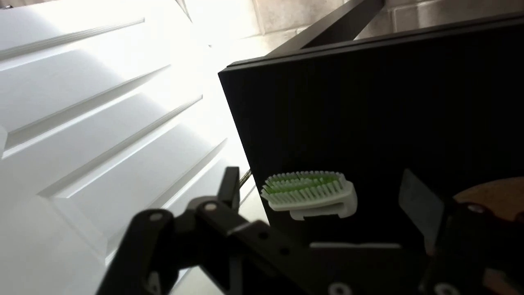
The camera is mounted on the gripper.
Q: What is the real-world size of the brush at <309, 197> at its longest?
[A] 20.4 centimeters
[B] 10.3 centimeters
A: [B] 10.3 centimeters
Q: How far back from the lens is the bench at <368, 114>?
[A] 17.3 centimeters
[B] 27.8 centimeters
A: [B] 27.8 centimeters
